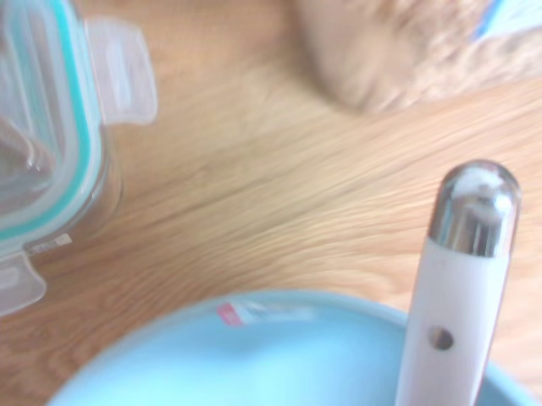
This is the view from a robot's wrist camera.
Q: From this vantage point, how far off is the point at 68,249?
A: 307 millimetres.
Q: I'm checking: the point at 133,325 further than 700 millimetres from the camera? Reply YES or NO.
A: NO.
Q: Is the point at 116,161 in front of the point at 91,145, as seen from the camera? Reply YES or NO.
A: NO.
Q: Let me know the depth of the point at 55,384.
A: 290 millimetres.
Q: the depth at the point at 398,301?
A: 290 millimetres.
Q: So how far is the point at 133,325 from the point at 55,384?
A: 53 millimetres.
